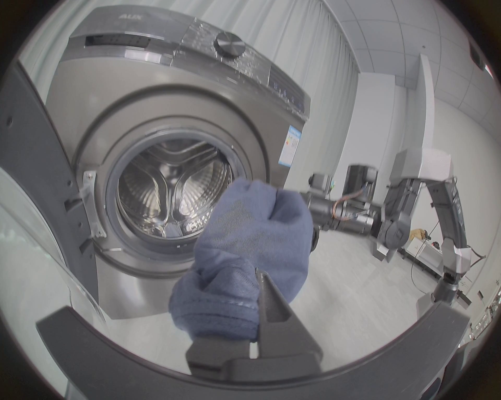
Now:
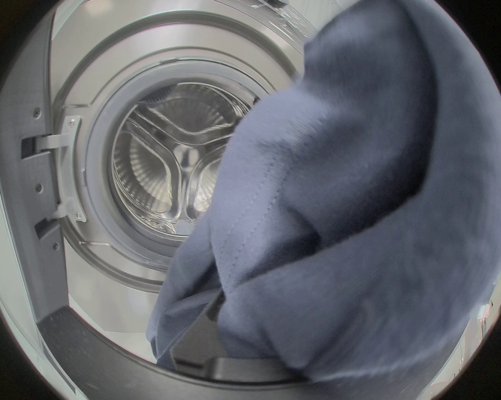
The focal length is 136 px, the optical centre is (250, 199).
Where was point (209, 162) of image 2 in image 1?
[190, 174]
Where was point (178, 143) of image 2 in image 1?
[164, 162]
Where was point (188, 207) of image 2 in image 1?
[174, 211]
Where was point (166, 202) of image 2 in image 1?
[156, 209]
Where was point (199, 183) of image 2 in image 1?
[183, 191]
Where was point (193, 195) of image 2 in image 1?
[178, 201]
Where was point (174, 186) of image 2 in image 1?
[161, 195]
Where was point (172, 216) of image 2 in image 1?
[161, 219]
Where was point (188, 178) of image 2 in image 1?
[173, 188]
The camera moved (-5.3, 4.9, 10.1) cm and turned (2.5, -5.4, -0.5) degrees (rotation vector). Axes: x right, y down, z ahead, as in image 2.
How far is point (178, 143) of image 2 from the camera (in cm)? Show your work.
Same point in image 1: (164, 162)
Lens distortion: too large to triangulate
Depth by eye ≈ 36.4 cm
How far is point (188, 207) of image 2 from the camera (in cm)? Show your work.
Same point in image 1: (174, 211)
Lens distortion: too large to triangulate
Depth by eye ≈ 47.6 cm
